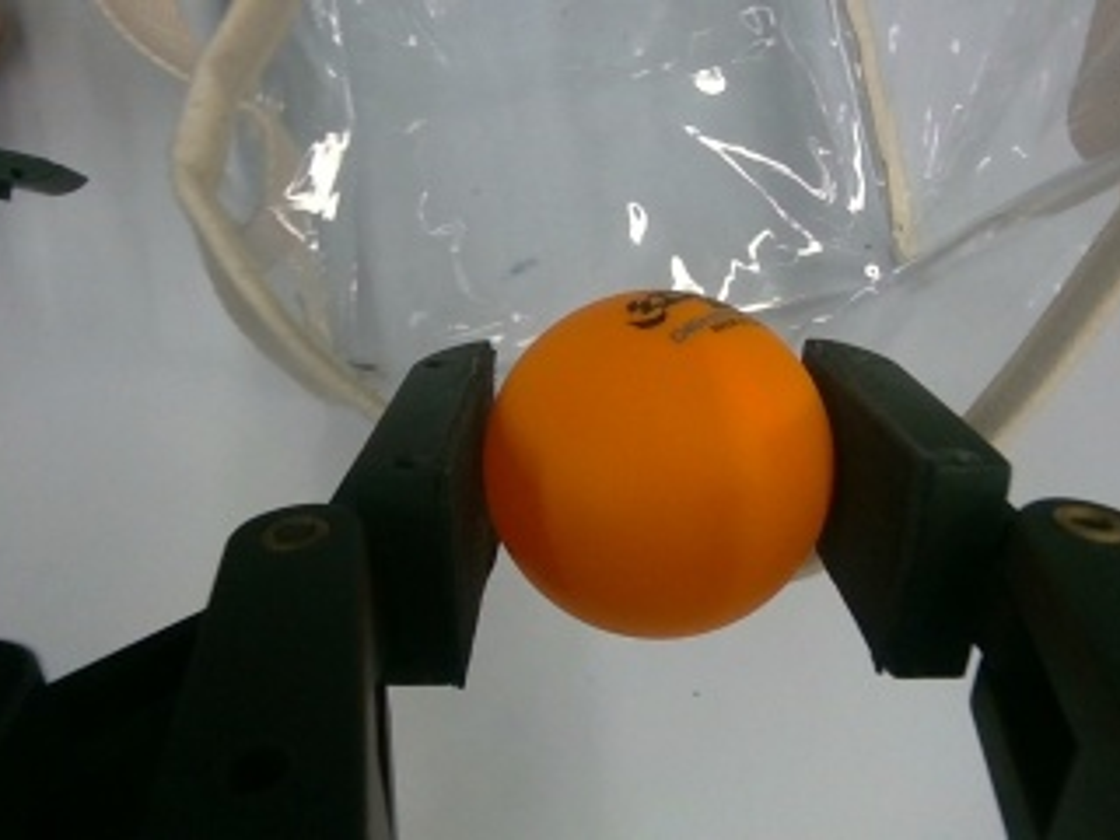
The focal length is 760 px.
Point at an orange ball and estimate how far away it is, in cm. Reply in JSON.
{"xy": [656, 463], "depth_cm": 8.5}
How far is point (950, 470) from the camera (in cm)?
7.4
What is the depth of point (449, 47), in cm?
31.6
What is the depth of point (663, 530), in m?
0.084
